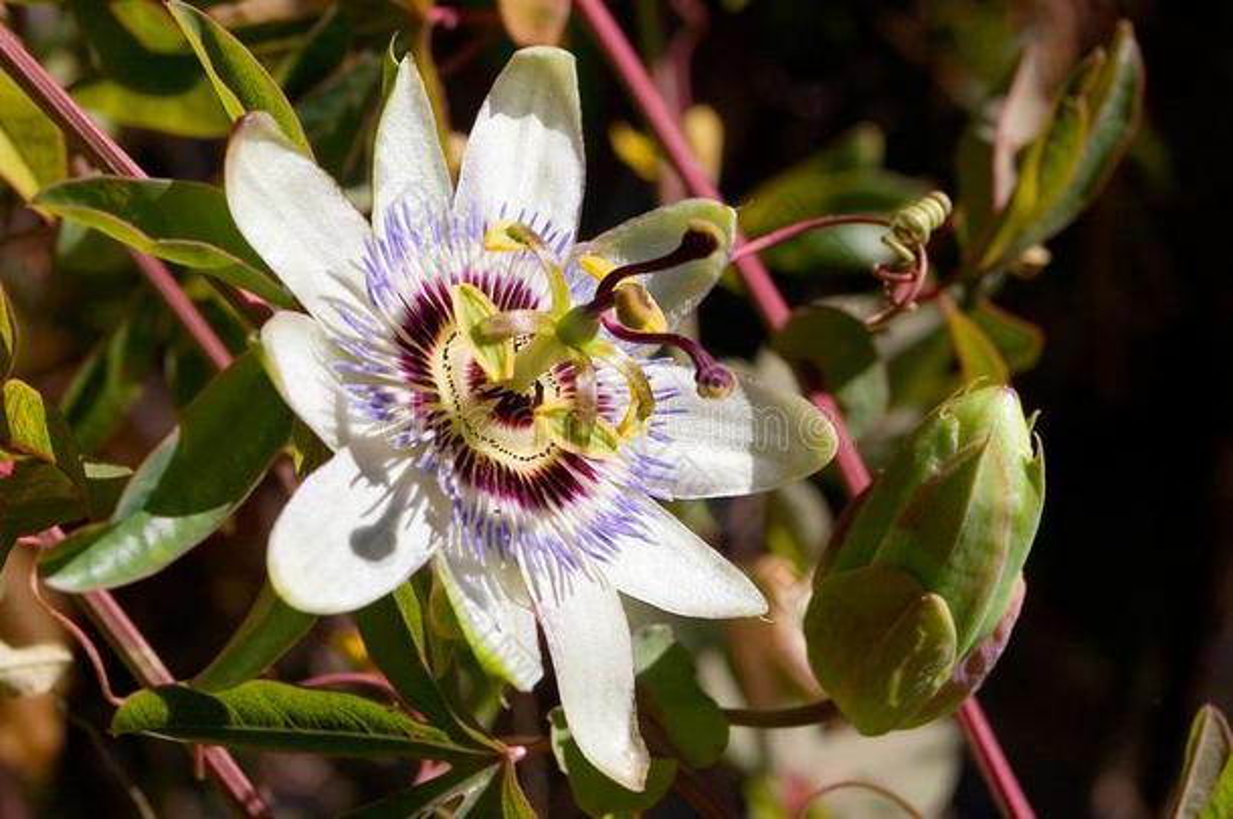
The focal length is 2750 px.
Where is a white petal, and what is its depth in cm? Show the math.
Position in the image: (294, 217)
Edges: (239, 124), (348, 302)
Size in the image = √((348 − 239)² + (302 − 124)²) = 209 px
Physical size ≈ 2.1 cm
Depth = focal length × physical size ÷ size in the image = 2750 × 2.1 ÷ 209 = 27.6 cm
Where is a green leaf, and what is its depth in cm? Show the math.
Position in the image: (281, 720)
Edges: (120, 708), (471, 753)
Size in the image = √((471 − 120)² + (753 − 708)²) = 354 px
Physical size ≈ 3.7 cm
Depth = focal length × physical size ÷ size in the image = 2750 × 3.7 ÷ 354 = 28.7 cm
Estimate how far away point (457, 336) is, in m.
0.31
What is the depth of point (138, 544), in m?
0.26
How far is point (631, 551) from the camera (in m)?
0.30
